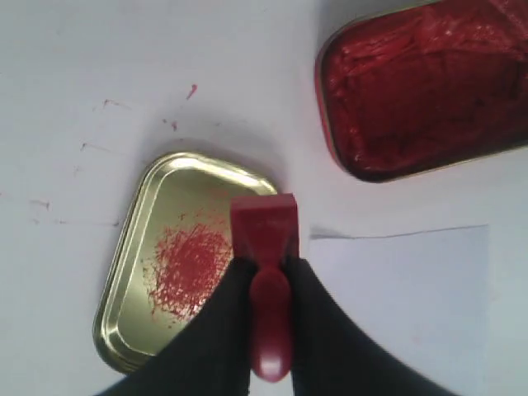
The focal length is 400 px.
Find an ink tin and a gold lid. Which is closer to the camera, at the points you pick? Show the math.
Ink tin: at (324, 107), depth ≈ 21.4 cm
Gold lid: at (135, 256), depth ≈ 23.6 cm
Compare the depths: 21.4 < 23.6
Closer to the camera: ink tin
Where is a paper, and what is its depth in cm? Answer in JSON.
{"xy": [404, 297], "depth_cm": 24.7}
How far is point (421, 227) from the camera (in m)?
0.240
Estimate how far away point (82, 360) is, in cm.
24.8
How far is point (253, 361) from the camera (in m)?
0.097
